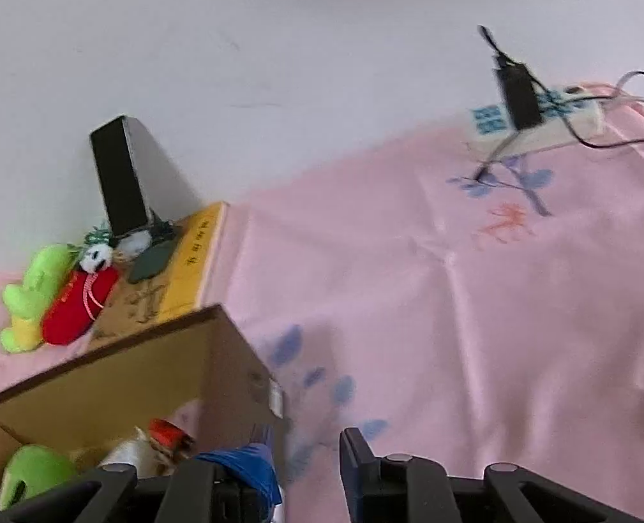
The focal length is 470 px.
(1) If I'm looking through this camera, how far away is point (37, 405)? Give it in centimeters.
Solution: 37.9
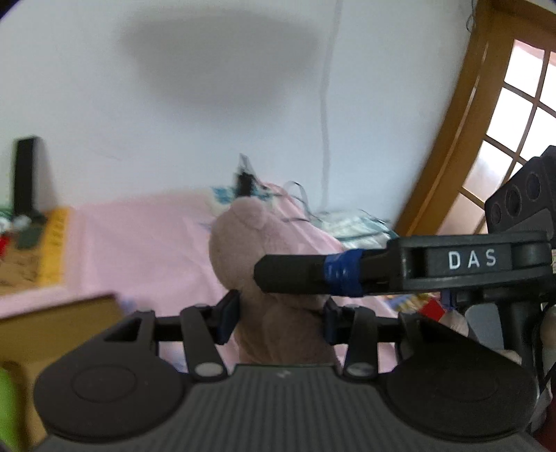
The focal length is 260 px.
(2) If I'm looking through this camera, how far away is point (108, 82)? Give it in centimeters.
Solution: 36.5
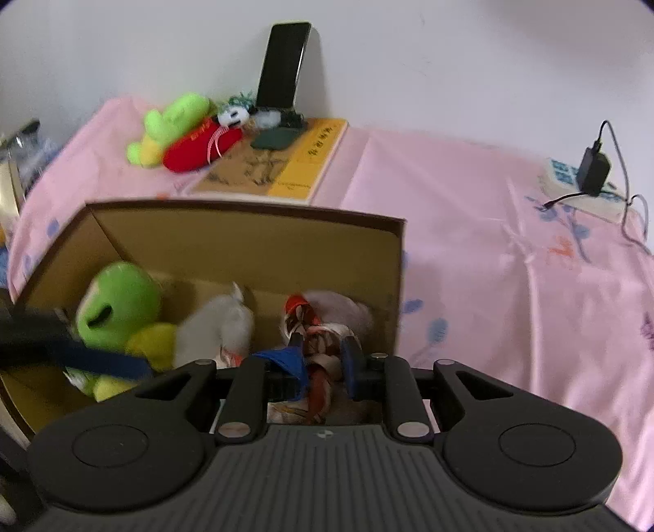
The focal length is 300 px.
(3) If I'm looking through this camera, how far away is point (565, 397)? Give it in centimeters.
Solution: 19.3
